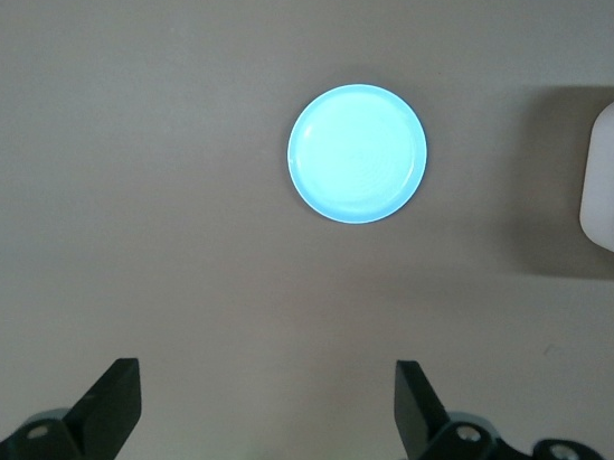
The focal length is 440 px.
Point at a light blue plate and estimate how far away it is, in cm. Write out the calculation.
Position in the image: (356, 143)
Endpoints: (287, 154), (426, 154)
Size in the image = 426 − 287 = 139 px
Physical size ≈ 18.7 cm
Depth = focal length × physical size / size in the image = 440 × 18.7 / 139 = 59.2 cm
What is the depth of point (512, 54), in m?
0.568
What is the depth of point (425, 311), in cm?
62.9
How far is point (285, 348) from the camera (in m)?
0.656
